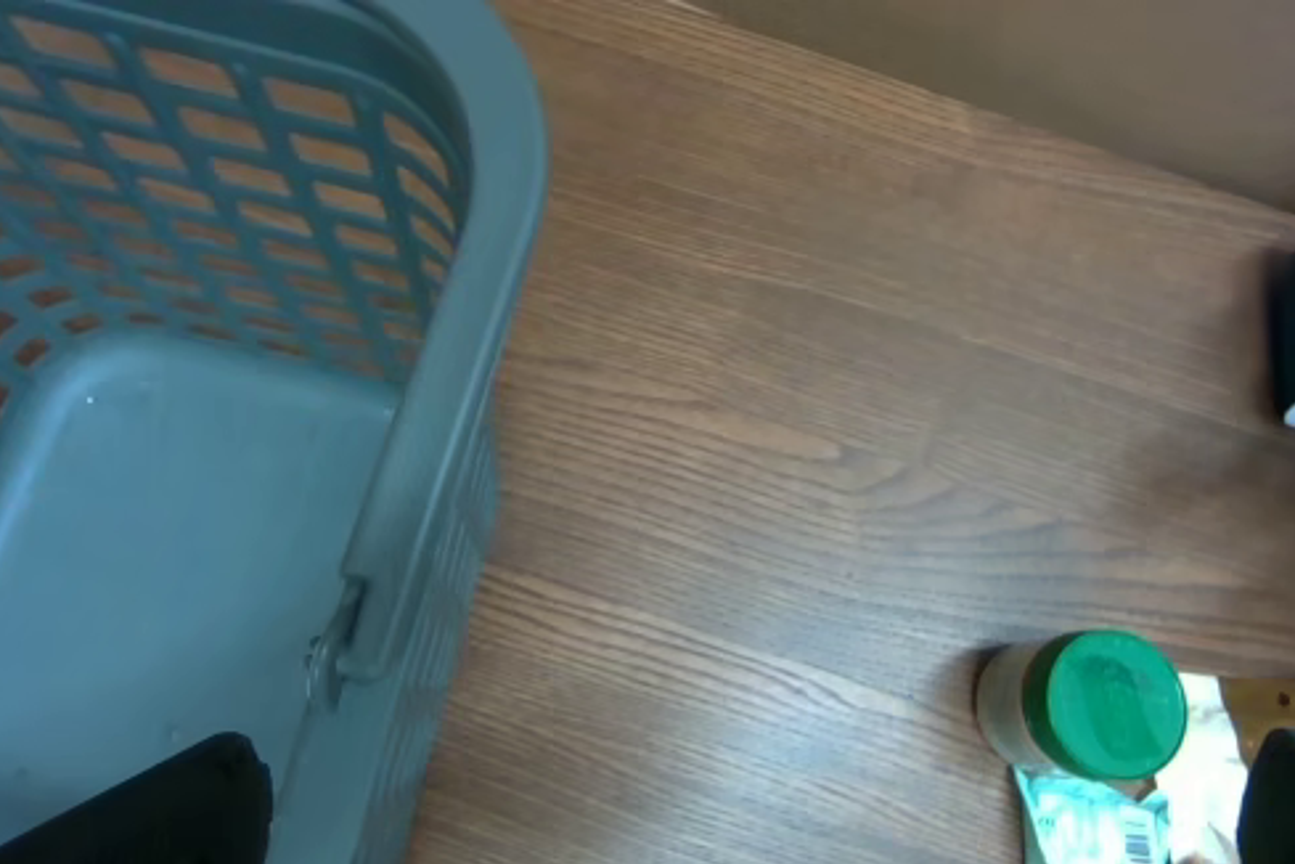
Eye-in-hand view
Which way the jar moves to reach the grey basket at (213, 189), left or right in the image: left.
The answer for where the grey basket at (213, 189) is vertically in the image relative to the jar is up.
